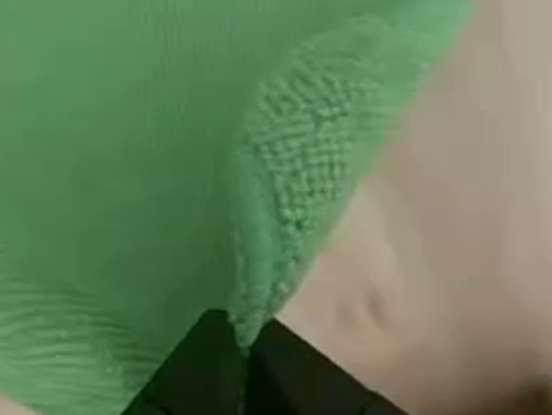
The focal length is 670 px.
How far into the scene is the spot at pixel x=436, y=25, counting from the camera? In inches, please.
Somewhere near 6.5 inches.

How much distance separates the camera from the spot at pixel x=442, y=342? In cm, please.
Close to 21.4 centimetres.

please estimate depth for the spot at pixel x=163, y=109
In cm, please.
Estimated at 16.0 centimetres.

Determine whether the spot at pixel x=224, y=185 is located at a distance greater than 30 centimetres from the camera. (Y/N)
N.

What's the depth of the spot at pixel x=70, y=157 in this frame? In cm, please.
I'd say 16.1 centimetres.

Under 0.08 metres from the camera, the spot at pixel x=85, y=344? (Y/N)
N.

